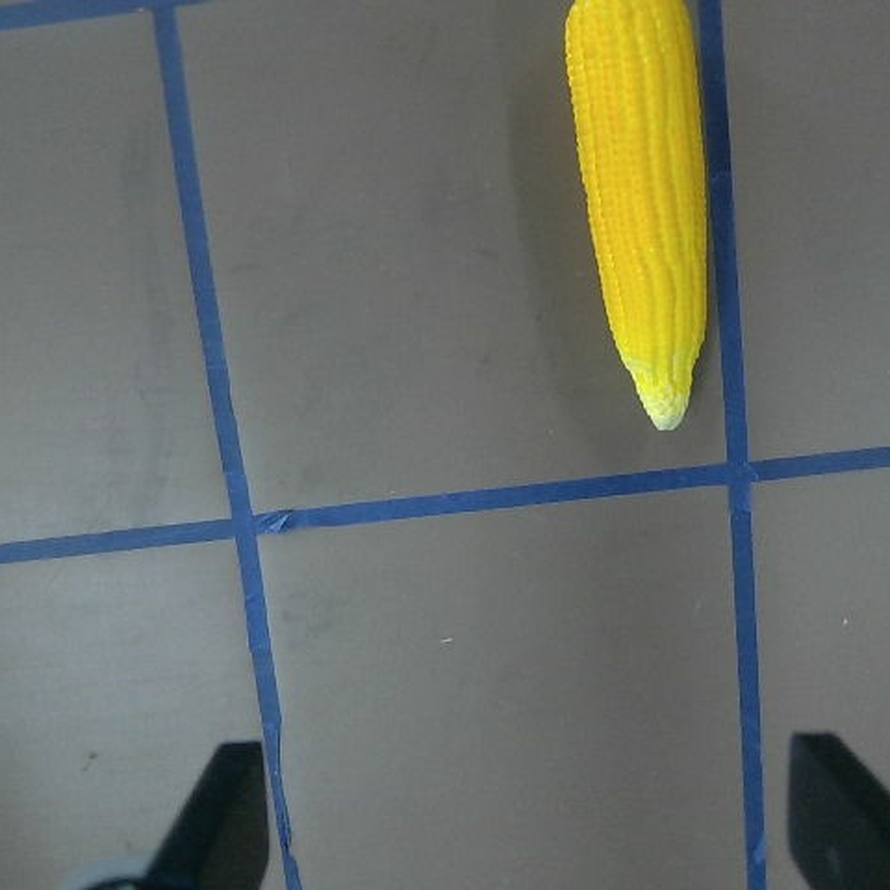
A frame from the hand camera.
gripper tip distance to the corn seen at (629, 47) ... 272 mm
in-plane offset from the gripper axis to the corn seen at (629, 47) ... 51 mm right and 191 mm up
